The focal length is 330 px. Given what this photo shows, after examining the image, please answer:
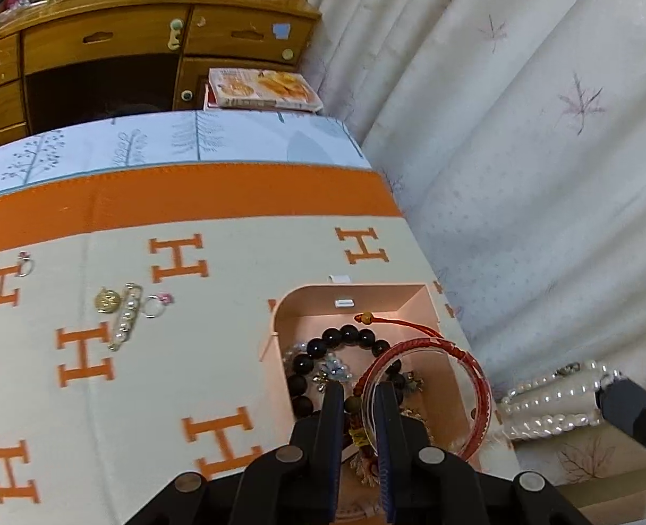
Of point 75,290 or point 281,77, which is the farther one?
point 281,77

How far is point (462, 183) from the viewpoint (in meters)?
0.375

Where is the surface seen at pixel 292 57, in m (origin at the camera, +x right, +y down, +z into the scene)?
(-0.100, -0.604, 0.818)

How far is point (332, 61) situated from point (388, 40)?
9.18 inches

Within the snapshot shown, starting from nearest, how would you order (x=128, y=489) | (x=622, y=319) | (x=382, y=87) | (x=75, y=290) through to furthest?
(x=128, y=489), (x=75, y=290), (x=622, y=319), (x=382, y=87)

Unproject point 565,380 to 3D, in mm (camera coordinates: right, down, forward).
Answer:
(104, 48, 105)

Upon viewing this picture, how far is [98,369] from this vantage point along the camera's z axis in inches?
7.05

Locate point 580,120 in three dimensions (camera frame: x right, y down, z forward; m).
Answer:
(0.260, -0.164, 0.240)

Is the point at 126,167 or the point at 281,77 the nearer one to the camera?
the point at 126,167

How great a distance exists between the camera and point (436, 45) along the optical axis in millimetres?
408

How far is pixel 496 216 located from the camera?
368 mm

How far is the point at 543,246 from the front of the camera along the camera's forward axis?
1.142ft

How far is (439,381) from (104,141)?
0.426 m

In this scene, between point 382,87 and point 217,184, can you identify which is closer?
point 217,184

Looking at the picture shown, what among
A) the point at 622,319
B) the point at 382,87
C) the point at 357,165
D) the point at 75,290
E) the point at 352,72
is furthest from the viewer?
the point at 352,72

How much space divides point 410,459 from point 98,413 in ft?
0.665

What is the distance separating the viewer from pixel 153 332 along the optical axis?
0.210 m

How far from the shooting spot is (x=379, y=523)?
17.2cm

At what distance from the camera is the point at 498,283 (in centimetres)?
42.2

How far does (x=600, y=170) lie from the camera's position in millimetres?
249

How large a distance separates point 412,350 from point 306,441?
0.069 metres

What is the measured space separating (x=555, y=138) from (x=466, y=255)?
0.691 ft

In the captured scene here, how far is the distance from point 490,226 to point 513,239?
3.8 centimetres
